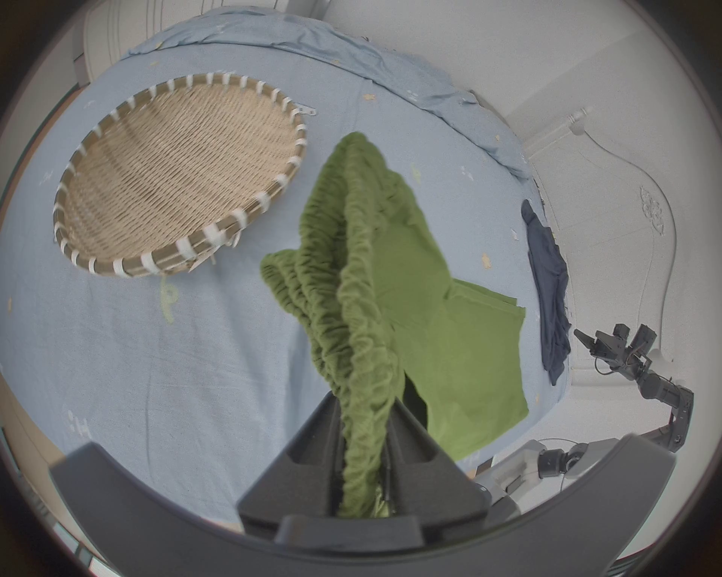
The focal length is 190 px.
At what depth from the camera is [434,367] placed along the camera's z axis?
236mm

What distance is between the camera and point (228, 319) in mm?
171

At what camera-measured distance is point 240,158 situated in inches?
7.58

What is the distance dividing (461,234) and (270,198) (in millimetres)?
342

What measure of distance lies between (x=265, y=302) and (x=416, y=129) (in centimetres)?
50.1

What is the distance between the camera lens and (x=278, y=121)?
0.185m

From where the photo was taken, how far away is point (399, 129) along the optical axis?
0.349m

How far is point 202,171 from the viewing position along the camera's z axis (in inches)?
6.94

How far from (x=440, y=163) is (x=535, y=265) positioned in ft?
1.479

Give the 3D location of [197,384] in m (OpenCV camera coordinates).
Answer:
(-0.161, 0.095, 0.145)

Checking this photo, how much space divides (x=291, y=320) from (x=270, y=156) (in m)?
0.205

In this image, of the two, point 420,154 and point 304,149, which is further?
point 420,154

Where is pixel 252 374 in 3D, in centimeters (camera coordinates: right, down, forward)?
(-10.8, 8.6, 17.0)

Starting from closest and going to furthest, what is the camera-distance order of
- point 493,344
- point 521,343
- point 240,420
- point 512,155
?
point 240,420 < point 493,344 < point 521,343 < point 512,155

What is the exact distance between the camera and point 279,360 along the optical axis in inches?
7.24

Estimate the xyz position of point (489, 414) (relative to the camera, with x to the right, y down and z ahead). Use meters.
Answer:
(0.224, 0.219, 0.262)

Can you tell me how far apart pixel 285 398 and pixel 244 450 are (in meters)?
0.078

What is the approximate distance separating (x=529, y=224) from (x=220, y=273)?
0.846 m

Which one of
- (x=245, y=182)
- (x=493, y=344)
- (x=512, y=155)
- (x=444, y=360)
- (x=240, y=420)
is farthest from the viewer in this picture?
(x=512, y=155)

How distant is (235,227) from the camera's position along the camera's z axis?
0.402ft

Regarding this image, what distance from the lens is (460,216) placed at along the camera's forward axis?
1.178ft

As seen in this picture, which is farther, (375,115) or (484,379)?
(375,115)

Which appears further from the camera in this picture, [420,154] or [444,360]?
[420,154]
